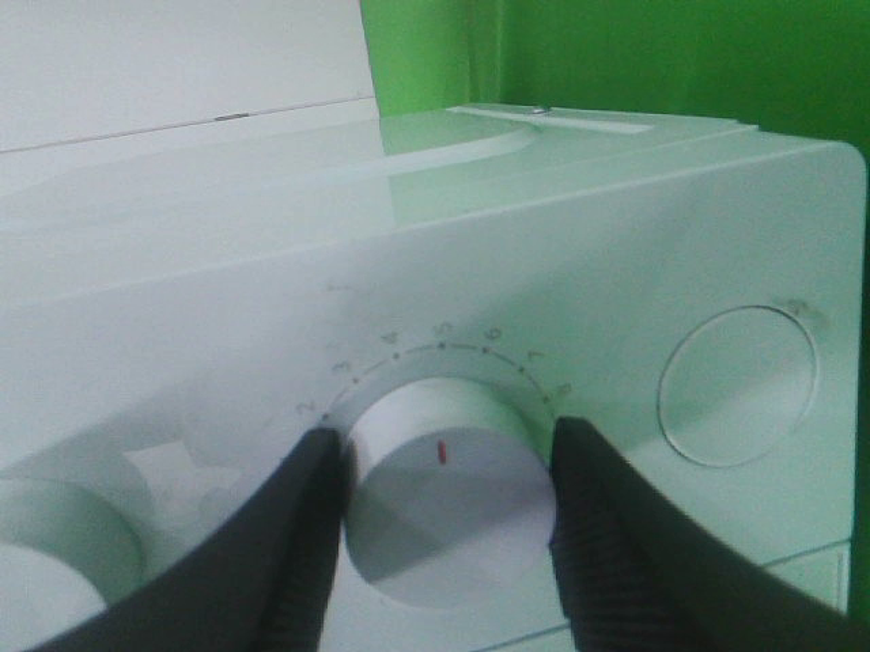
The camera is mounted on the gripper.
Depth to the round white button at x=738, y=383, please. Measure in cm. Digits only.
13.5
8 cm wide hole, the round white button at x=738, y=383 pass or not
yes
